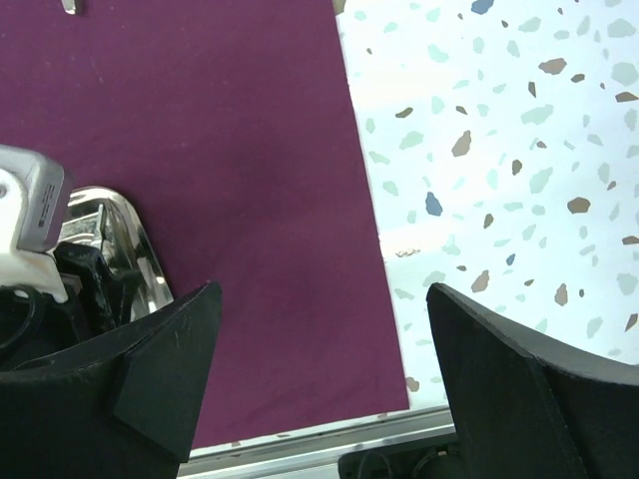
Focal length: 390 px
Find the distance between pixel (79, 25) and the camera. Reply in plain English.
About 11.4 inches.

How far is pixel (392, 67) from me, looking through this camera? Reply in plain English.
About 11.8 inches.

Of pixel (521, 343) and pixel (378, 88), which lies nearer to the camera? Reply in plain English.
Pixel (521, 343) is closer to the camera.

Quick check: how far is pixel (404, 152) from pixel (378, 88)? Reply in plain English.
About 2.1 inches, straight-line.

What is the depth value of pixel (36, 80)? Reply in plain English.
The depth is 11.7 inches.

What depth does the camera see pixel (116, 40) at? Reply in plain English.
The camera is 11.5 inches from pixel (116, 40).

